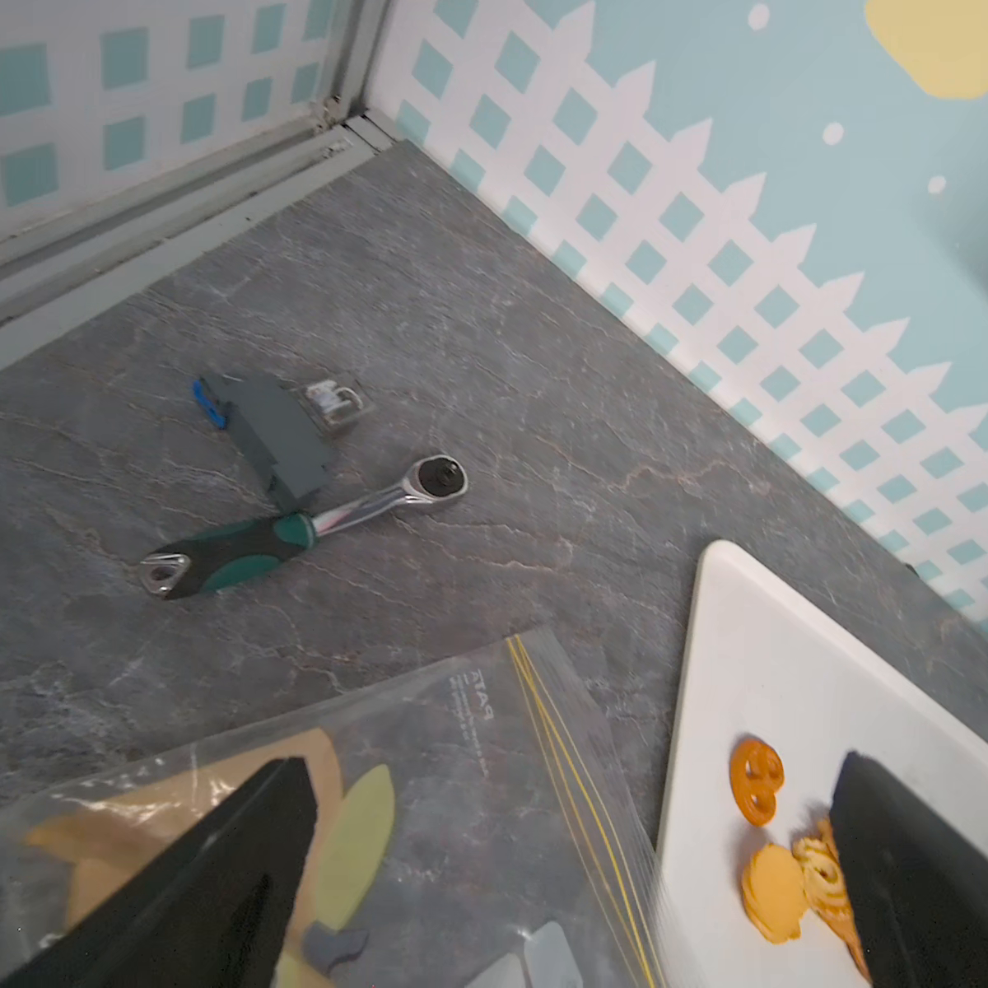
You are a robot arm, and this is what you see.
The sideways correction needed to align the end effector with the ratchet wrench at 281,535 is 12.3 centimetres to the left.
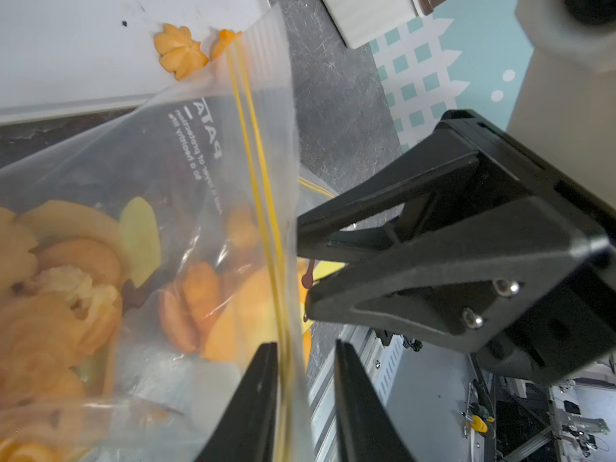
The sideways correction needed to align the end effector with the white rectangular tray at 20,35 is 14.9 centimetres to the left.
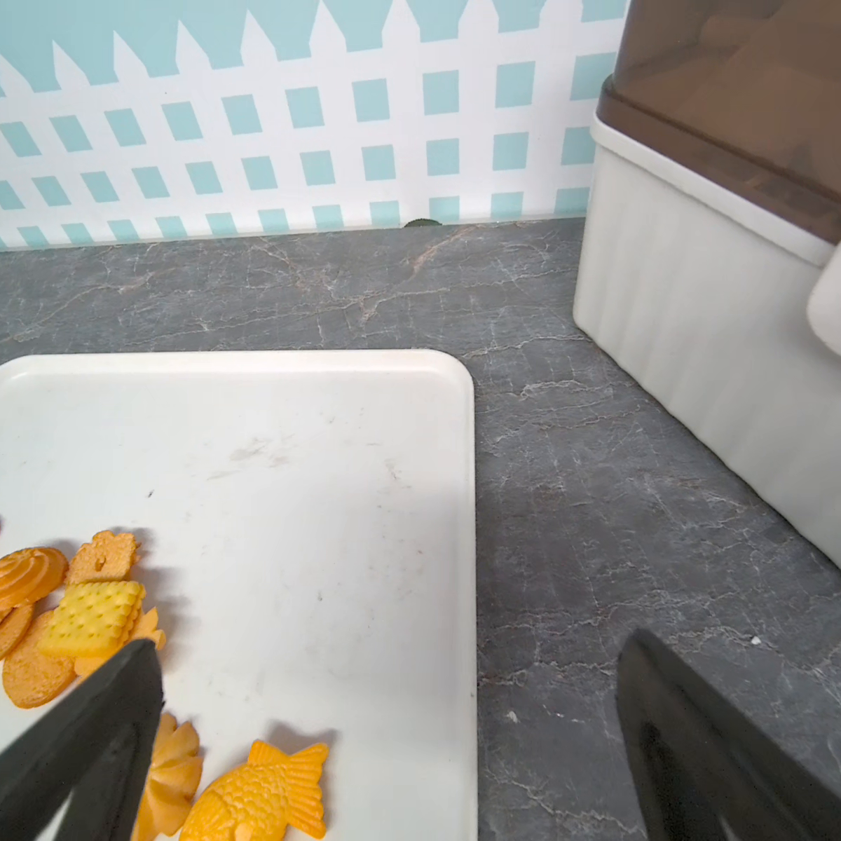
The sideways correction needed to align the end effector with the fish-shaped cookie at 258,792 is 5.0 centimetres to the left.
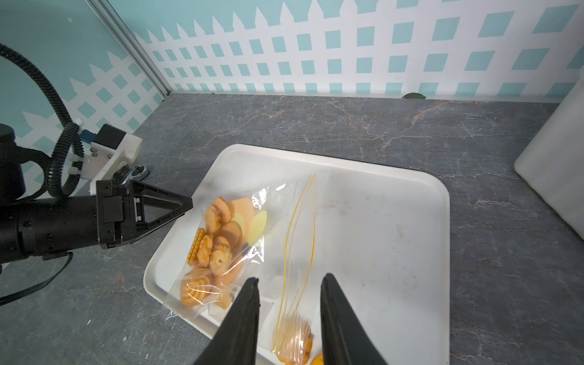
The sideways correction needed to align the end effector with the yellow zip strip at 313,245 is 3.5 centimetres to the right.
